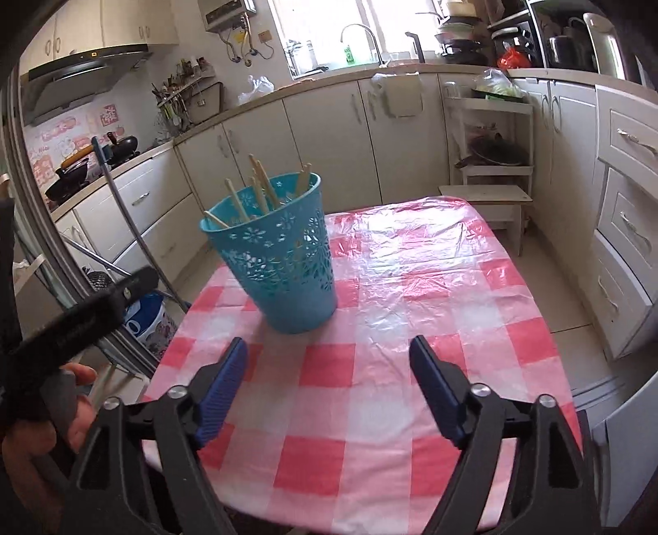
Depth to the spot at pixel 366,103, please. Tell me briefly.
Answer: Close to 96.4 cm.
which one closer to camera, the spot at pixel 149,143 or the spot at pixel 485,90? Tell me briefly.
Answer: Pretty sure it's the spot at pixel 485,90.
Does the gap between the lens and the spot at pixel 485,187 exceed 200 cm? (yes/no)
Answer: No
